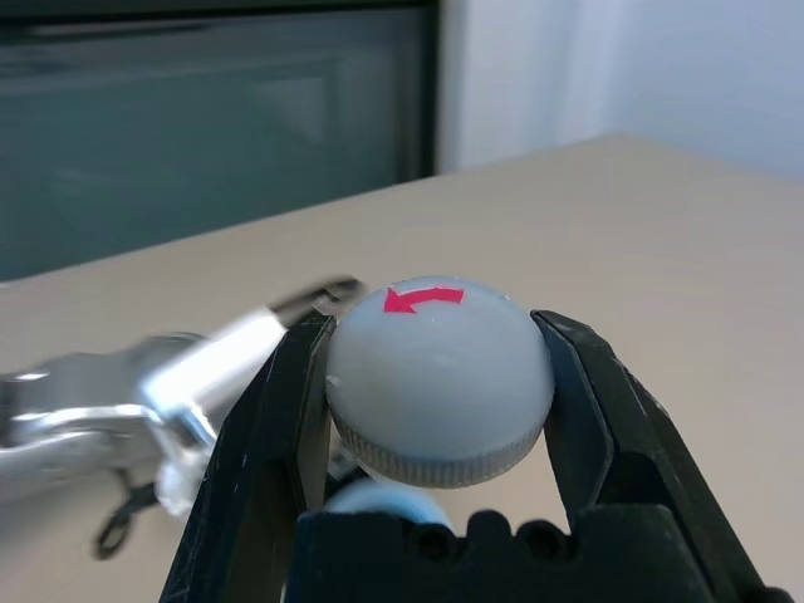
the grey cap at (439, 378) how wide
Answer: About 49 mm.
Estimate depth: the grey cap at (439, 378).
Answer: I'd say 103 mm.
